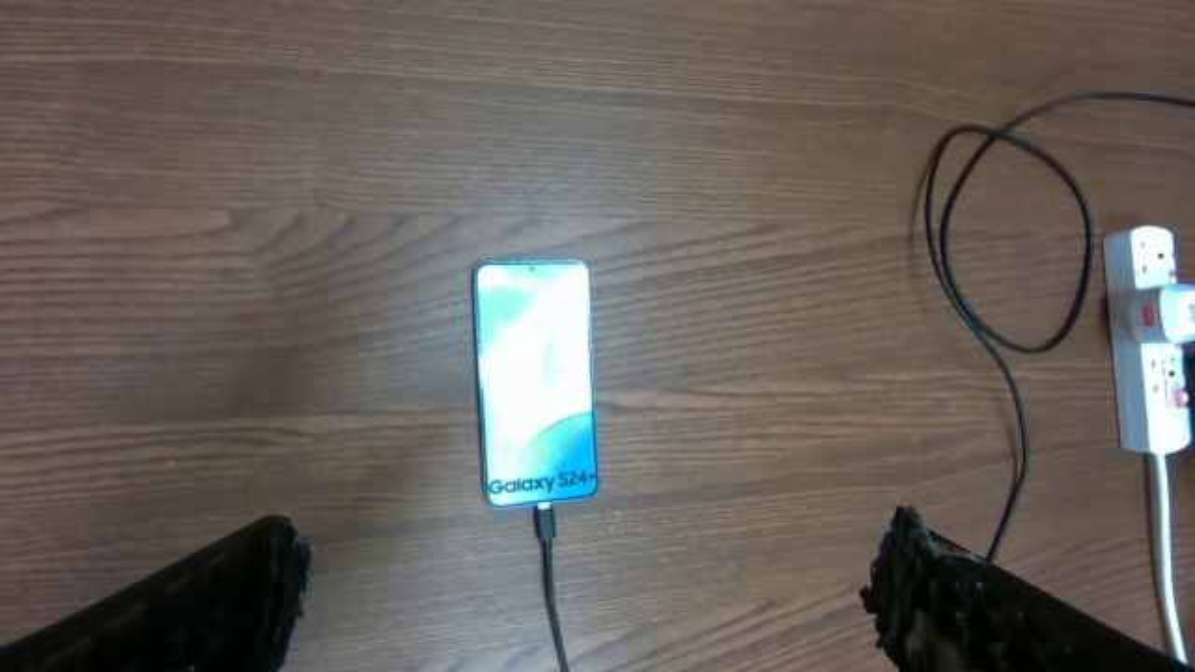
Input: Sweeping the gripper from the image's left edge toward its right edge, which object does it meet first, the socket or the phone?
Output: The phone.
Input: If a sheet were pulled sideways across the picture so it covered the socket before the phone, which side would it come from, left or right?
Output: Right.
